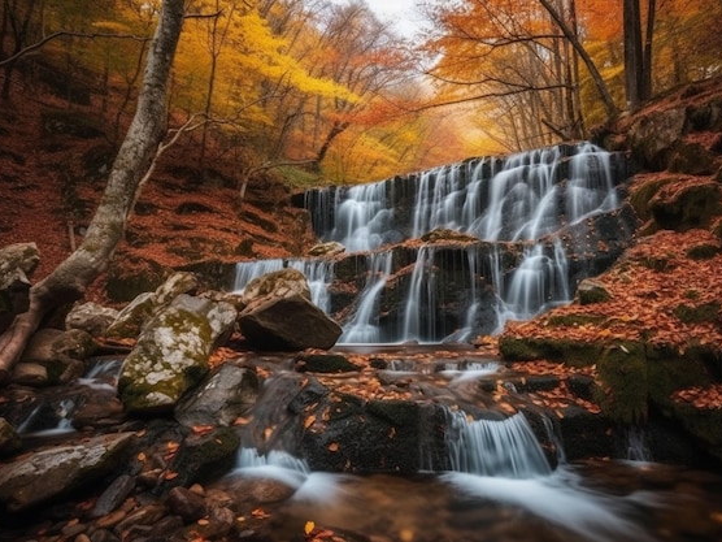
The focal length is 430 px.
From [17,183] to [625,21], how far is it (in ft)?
60.4

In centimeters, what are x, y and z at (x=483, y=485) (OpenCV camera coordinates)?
(116, 202, 398)

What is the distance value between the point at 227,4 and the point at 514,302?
40.6 feet

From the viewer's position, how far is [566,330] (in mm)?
5723

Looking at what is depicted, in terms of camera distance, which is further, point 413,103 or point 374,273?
point 413,103

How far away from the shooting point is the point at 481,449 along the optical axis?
166 inches

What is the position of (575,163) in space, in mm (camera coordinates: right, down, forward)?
(6105, -3058, 11895)

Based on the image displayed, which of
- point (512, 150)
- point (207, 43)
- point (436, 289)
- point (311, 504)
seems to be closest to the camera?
point (311, 504)

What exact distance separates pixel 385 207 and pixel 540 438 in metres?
12.8

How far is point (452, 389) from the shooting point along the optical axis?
16.0 ft

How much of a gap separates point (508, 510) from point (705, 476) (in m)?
2.01

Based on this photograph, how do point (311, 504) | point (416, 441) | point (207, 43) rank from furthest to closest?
1. point (207, 43)
2. point (416, 441)
3. point (311, 504)

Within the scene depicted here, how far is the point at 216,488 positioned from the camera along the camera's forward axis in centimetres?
374

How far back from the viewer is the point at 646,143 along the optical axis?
428 inches

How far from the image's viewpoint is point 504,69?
20360mm

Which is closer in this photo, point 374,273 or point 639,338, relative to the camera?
point 639,338

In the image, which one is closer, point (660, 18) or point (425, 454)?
point (425, 454)

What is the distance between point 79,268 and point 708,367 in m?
7.68

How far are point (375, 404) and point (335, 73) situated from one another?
2262 cm

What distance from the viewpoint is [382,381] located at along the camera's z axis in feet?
16.6

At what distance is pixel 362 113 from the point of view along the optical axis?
1724 cm

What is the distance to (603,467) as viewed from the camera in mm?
4148

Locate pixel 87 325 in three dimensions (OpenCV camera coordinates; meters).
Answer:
(-4.81, 0.96, 7.75)
